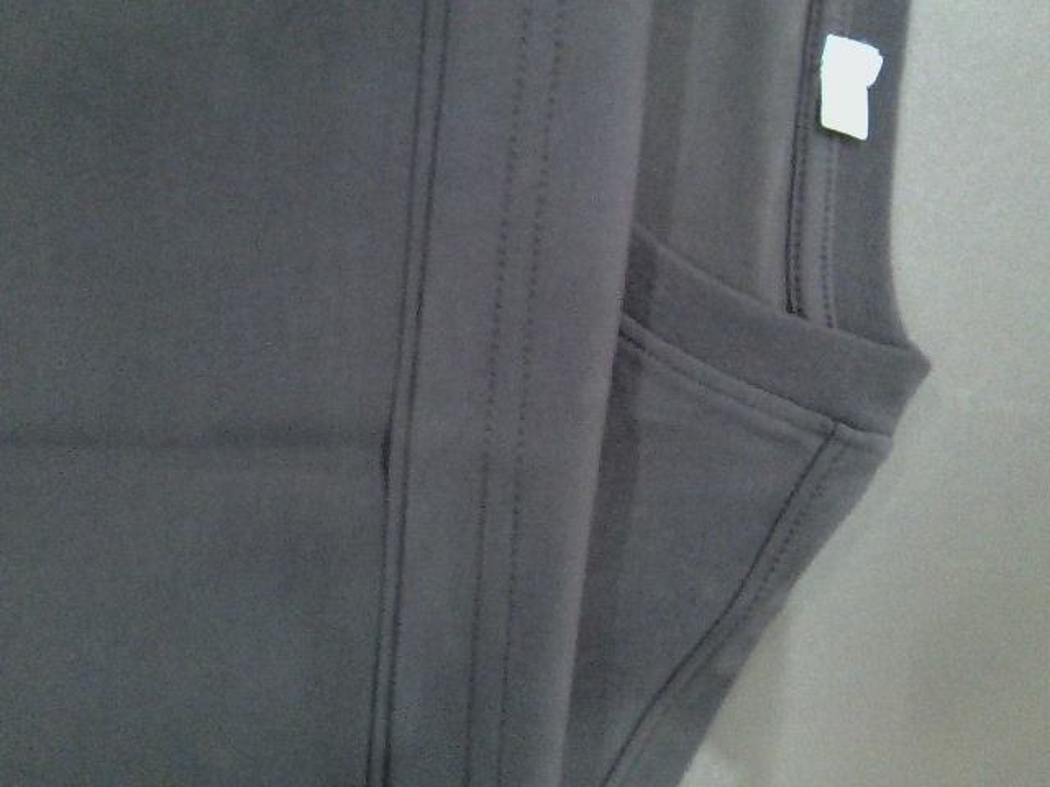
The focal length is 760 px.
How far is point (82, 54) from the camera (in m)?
0.130
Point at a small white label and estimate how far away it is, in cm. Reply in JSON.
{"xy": [850, 64], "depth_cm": 15.3}
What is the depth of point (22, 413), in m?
0.130
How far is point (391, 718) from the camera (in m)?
0.143
